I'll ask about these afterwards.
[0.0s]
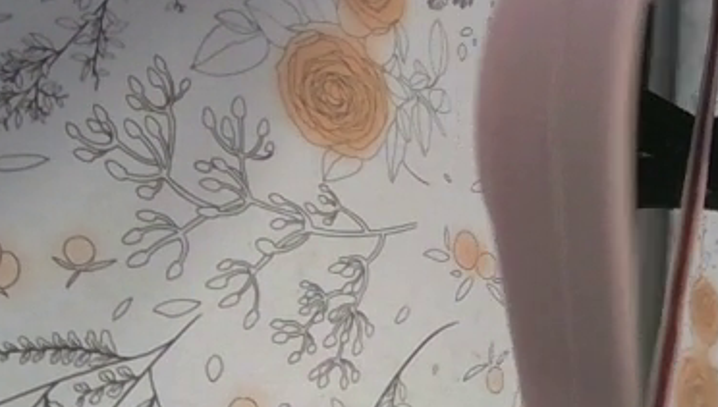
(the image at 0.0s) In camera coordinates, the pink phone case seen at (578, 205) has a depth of 2.7 in.
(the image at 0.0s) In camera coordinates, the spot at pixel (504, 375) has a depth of 10.5 in.
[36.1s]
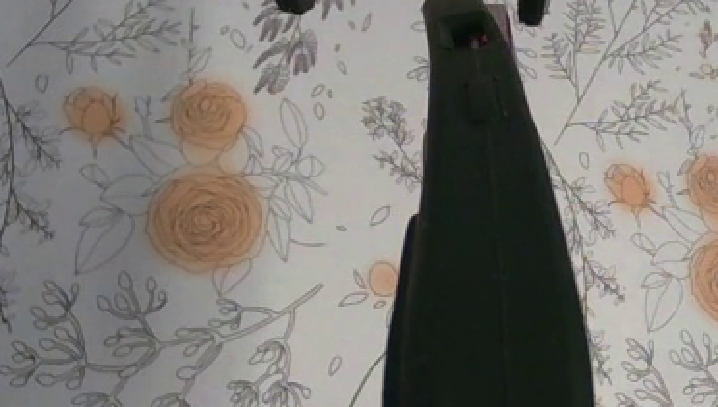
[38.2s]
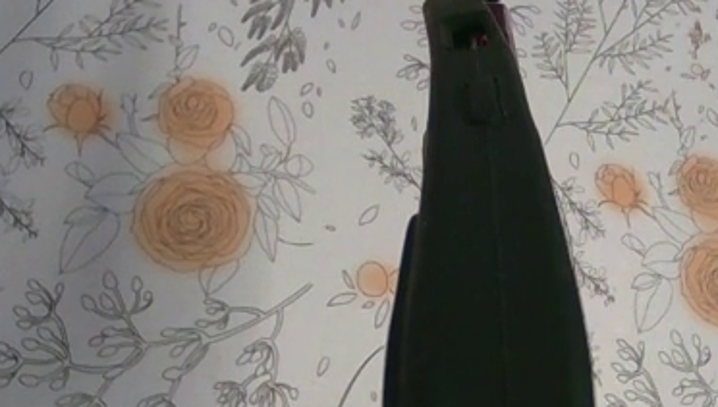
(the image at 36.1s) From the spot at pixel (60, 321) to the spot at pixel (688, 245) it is 9.0 in.
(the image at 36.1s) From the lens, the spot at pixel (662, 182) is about 12.9 in away.
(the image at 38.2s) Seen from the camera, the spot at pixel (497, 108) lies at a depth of 3.5 in.
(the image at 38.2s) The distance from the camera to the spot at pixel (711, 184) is 13.0 in.
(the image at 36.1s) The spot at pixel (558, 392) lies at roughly 2.7 in from the camera.
